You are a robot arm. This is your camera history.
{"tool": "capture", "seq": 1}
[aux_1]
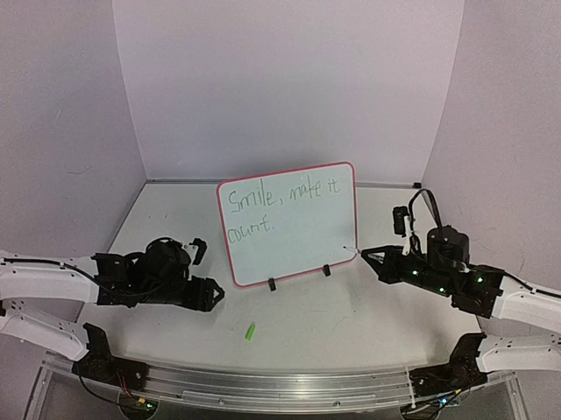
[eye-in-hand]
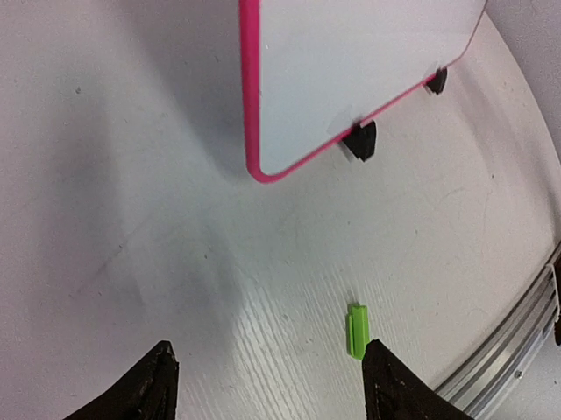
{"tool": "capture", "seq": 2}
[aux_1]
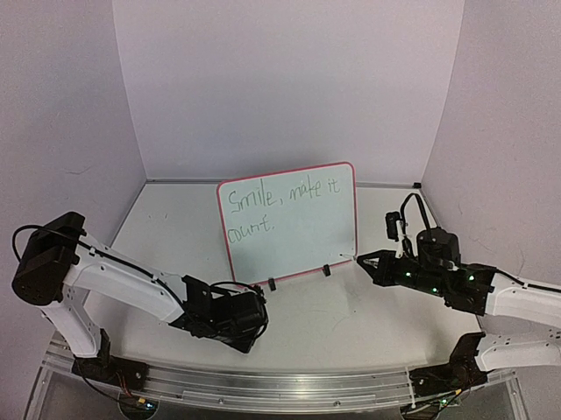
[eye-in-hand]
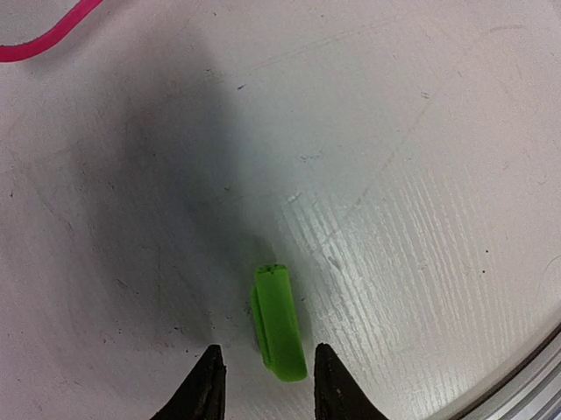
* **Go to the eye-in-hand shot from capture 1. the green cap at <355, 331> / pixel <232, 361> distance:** 8.9 centimeters
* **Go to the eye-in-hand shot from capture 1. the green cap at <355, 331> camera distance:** 19.6 centimeters
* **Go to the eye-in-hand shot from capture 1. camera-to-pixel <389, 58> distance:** 16.9 centimeters
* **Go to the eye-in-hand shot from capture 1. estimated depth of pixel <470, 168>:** 28.5 centimeters
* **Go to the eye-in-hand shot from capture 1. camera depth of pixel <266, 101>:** 12.3 centimeters
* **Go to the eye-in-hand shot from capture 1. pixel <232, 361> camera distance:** 17.1 centimeters
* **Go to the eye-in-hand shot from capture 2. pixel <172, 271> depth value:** 9.9 centimeters
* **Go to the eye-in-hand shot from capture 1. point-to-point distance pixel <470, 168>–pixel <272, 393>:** 30.1 centimeters
